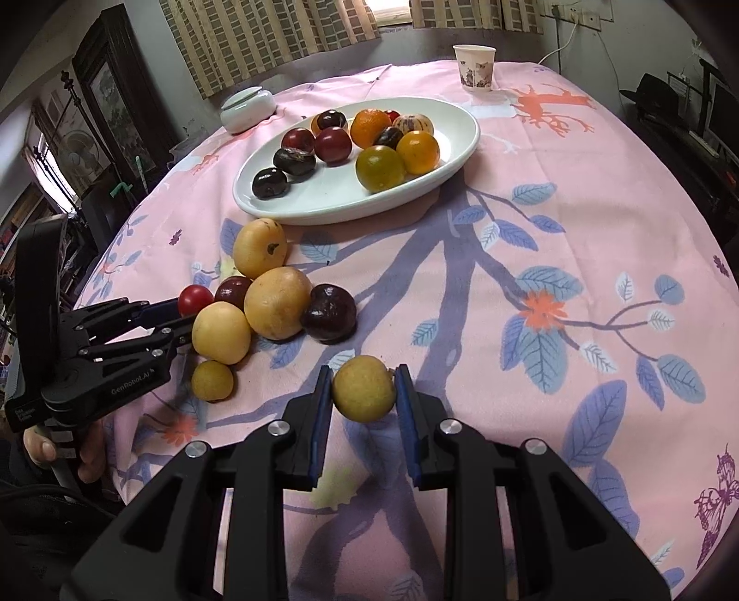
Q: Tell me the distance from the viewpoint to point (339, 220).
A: I'd estimate 19.6 centimetres.
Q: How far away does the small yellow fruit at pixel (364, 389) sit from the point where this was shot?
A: Its depth is about 10.2 centimetres.
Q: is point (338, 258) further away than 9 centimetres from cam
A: Yes
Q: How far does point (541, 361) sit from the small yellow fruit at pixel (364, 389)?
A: Just about 8.9 centimetres.
